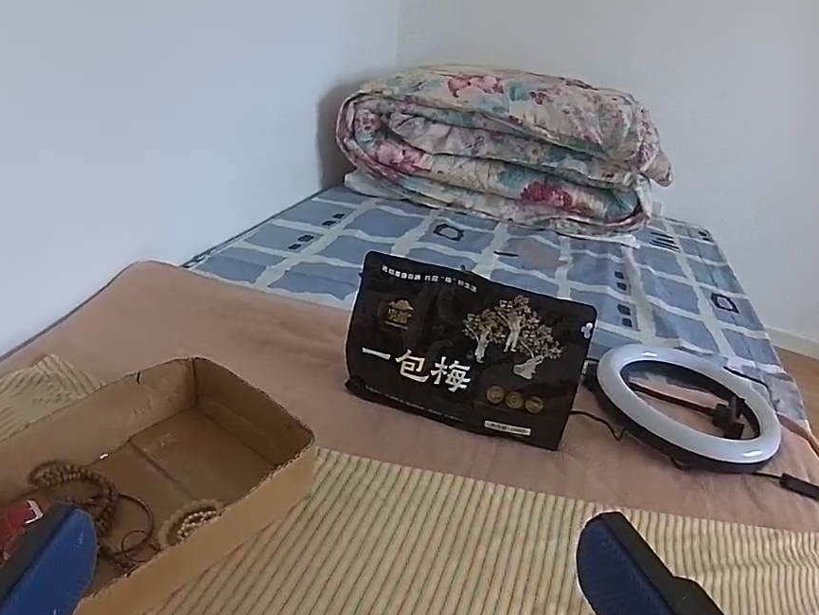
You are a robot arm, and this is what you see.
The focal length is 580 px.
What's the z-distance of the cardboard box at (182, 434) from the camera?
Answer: 20.6 inches
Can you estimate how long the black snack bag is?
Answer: 9.2 inches
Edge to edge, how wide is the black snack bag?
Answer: 5.8 inches
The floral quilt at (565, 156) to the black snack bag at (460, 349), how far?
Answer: 30.9 inches
